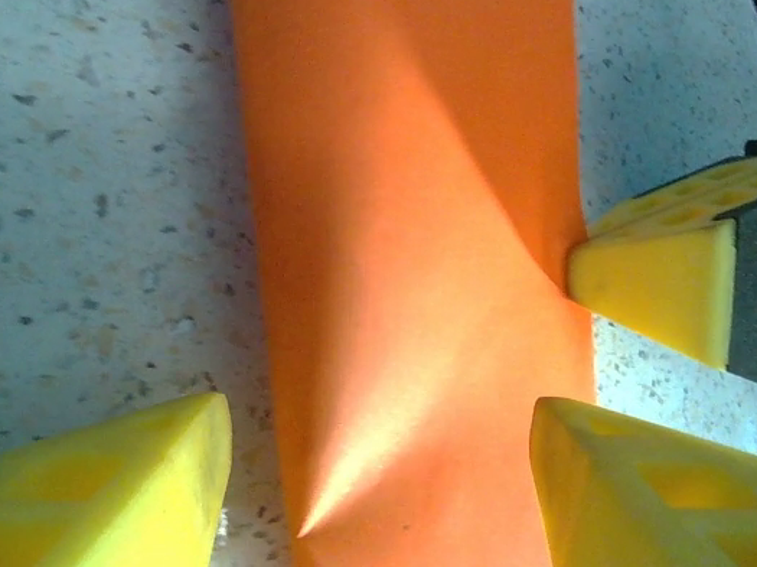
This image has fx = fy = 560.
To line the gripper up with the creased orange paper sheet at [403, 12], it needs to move 4 millimeters right.
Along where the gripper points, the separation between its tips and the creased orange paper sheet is 64 millimeters.
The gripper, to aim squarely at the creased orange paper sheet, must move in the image up.
